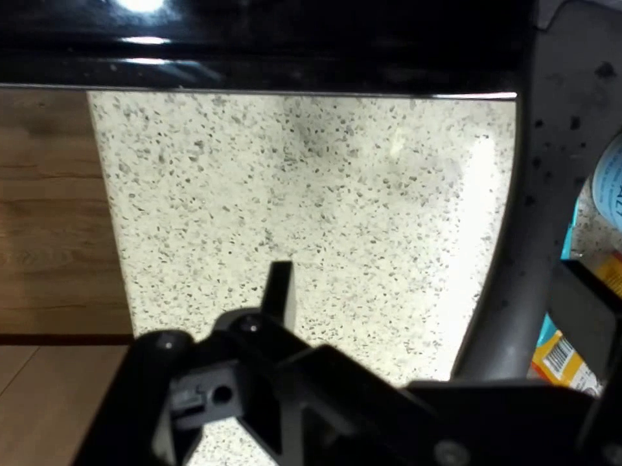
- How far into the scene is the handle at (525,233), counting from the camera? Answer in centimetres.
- I'd say 18.6 centimetres.
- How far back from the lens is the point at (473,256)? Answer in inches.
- Around 13.7 inches.
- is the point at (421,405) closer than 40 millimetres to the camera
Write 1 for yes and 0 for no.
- 0
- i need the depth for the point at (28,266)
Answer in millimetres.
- Looks like 1360 millimetres.
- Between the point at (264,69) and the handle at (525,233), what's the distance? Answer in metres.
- About 0.147 metres.
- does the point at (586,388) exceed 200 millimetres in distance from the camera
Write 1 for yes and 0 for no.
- 1
